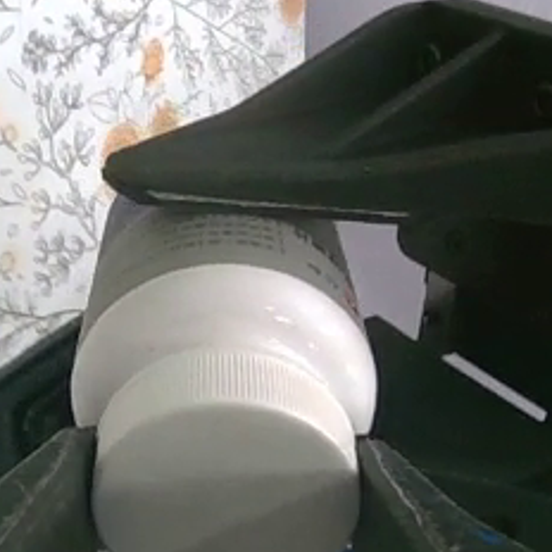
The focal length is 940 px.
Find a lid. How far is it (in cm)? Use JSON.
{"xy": [227, 488], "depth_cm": 13.1}
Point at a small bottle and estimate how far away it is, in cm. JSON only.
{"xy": [227, 372], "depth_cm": 12.7}
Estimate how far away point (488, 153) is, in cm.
14.9
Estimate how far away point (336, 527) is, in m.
0.135
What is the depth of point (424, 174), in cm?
15.2
